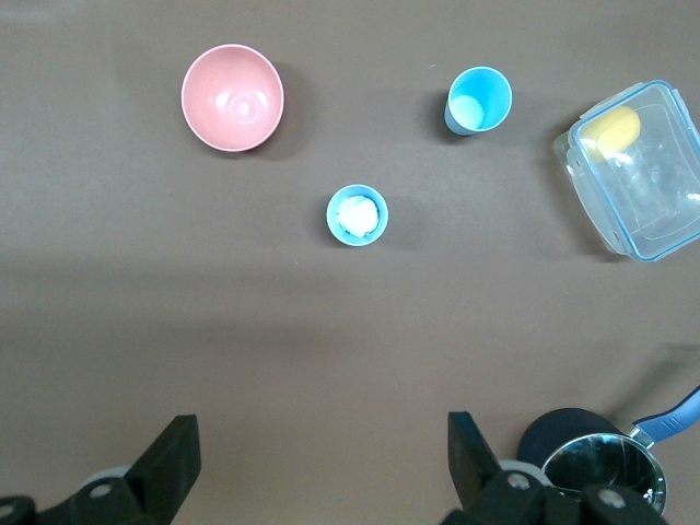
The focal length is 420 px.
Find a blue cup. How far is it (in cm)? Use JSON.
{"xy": [479, 98], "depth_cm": 57.0}
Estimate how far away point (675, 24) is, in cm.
56.4
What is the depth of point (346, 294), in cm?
62.0
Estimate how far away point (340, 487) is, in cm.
65.4
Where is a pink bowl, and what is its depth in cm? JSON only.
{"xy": [232, 84], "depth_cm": 57.6}
